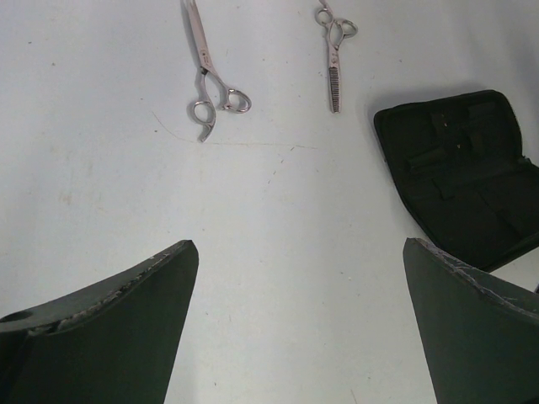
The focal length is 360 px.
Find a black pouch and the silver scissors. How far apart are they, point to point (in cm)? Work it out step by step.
Black pouch: pixel (490, 208), depth ≈ 41.8 cm
Silver scissors: pixel (242, 107), depth ≈ 37.3 cm
Offset across the image ≈ 29.9 cm
Depth offset = 41.8 − 37.3 = 4.5 cm
Straight-line distance = √(offset across the image² + depth offset²) = √(29.9² + 4.5²) = 30.2 cm
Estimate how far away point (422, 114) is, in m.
0.429
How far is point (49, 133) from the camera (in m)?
0.303
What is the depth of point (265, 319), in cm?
31.6
